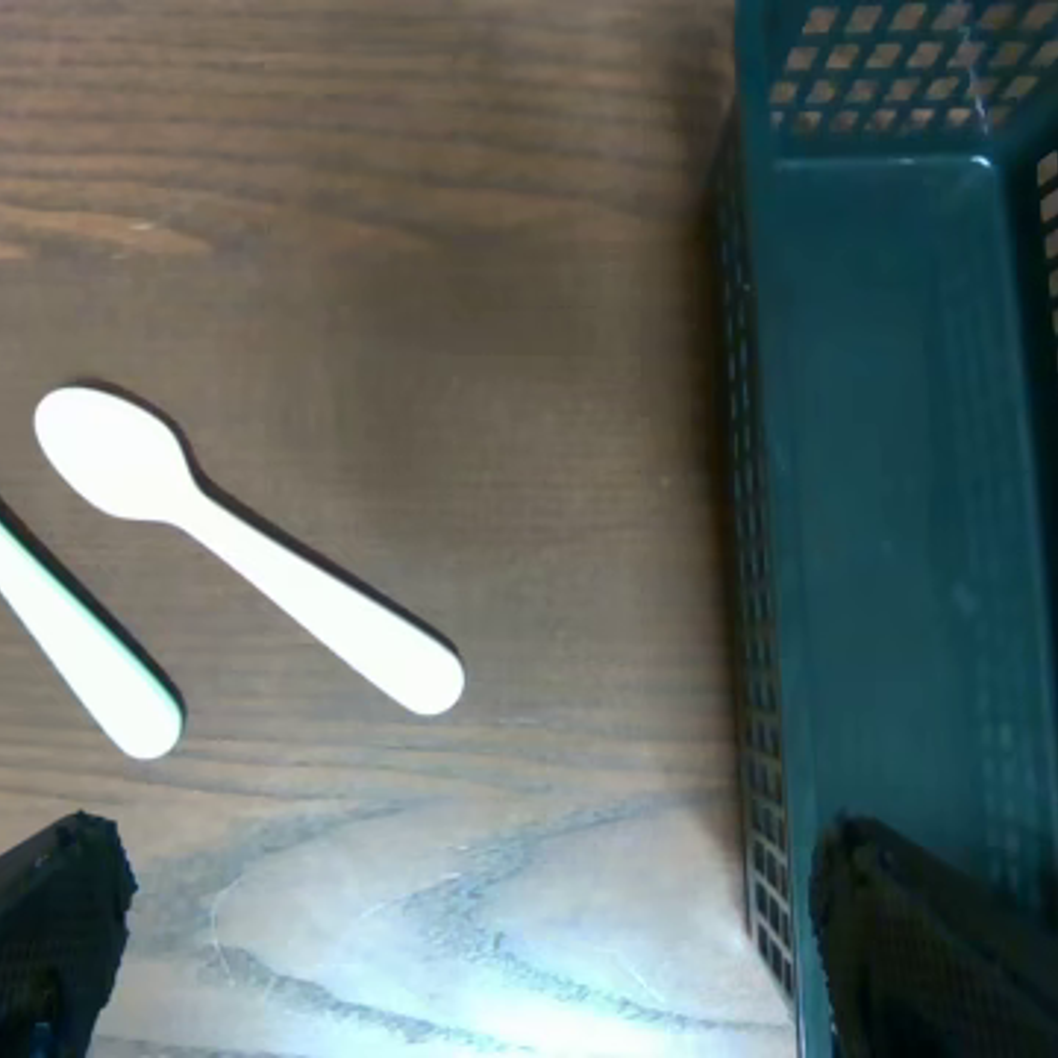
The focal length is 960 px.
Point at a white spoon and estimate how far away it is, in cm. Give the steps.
Location: (110, 442)
Opposite edges: (43, 399), (450, 704)
Size in pixels = sqrt((450 - 43)^2 + (704 - 399)^2) = 509 px
Actual size: about 16.5 cm
Distance from the camera = focal length * actual size / size in pixels = 960 * 16.5 / 509 = 31.1 cm
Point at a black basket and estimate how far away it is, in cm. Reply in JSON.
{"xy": [1035, 648], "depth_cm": 30.3}
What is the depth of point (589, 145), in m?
0.324
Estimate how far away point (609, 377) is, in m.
0.316
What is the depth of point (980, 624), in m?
0.304
